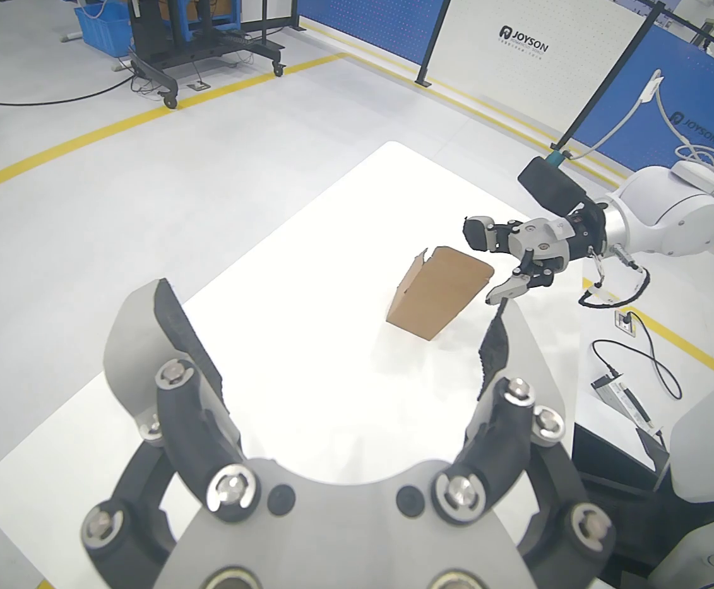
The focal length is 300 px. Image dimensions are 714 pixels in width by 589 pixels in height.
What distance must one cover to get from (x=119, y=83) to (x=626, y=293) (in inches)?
132.29

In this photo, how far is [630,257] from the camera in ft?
1.101

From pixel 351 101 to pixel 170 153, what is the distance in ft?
4.771

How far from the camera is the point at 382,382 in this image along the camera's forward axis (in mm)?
435

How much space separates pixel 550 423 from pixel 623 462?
38.40 inches

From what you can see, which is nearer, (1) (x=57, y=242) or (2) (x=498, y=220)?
(2) (x=498, y=220)

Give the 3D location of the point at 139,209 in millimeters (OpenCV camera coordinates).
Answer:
(-938, -365, 1239)

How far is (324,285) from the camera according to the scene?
500 millimetres

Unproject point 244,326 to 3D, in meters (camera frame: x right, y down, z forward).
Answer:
(-0.159, 0.046, 0.422)

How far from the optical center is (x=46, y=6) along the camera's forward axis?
2207 millimetres

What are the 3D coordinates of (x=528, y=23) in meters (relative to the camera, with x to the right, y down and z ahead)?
(1.350, -2.119, 2.193)

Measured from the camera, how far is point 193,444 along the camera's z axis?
0.218 ft

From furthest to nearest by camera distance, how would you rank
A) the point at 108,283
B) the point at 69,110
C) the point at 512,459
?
the point at 69,110, the point at 108,283, the point at 512,459

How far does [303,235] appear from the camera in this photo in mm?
548

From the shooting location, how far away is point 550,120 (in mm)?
2577

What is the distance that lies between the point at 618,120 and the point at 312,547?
3.438 m

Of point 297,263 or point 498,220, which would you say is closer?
point 297,263

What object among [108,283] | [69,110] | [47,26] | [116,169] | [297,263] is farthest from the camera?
[47,26]

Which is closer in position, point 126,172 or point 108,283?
point 108,283

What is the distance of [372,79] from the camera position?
2.656 metres

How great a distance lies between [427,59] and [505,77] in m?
0.730

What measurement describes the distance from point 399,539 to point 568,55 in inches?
130.66

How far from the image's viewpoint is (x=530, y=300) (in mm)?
615
